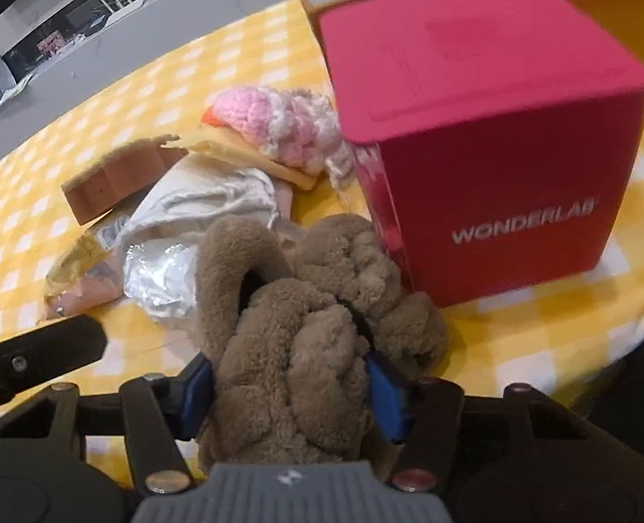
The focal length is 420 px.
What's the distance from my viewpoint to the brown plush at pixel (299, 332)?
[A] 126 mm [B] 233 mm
A
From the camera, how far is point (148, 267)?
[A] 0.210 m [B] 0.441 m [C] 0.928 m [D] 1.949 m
A
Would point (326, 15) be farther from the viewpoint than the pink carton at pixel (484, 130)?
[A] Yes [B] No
A
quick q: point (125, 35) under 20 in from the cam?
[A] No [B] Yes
A
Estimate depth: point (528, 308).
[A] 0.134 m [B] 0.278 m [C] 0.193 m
C
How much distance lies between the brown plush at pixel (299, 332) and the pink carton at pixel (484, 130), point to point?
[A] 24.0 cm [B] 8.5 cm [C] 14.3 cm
B
